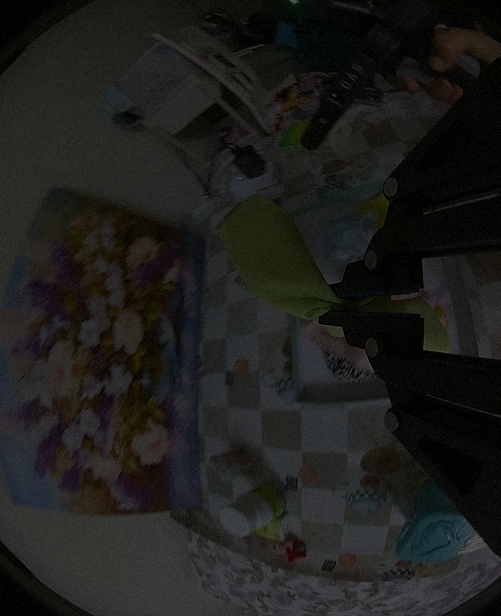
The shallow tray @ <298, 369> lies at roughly 30.8cm from the camera.
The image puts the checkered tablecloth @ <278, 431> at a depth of 31.9cm.
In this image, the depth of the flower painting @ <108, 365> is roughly 32.5cm.
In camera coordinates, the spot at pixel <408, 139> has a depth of 30.2cm.
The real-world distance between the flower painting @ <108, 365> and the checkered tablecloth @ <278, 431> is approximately 29.5cm.
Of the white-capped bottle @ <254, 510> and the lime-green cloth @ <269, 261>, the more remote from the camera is the white-capped bottle.
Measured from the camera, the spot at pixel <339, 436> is 26.9cm away.
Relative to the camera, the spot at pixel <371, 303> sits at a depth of 11.5cm.
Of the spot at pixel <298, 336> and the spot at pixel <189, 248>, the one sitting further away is the spot at pixel <189, 248>.
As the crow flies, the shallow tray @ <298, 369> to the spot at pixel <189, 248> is 35.6cm.
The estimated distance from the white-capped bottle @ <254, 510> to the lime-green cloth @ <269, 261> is 29.7cm.
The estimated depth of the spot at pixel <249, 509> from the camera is 21.6cm.
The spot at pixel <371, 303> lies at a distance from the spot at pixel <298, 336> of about 21.6cm.
